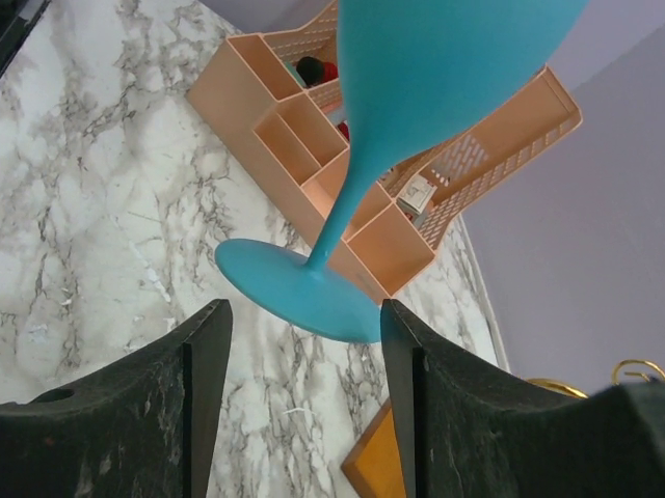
Of the two, the spot at (320,193) and the spot at (426,299), the one nearest the camera is the spot at (320,193).
From where the picture was taken, the spot at (383,389) is about 49.3 cm away.
The image puts the spot at (637,67) at a depth of 75.4 cm.
The 3D distance between the spot at (637,67) and the spot at (340,35) comes to 81.8 cm.
In this image, the depth of the spot at (340,35) is roughly 15.2 cm.
The spot at (648,160) appears at a camera distance of 68.6 cm.
Measured from the camera, the spot at (373,325) is 16.9 cm away.
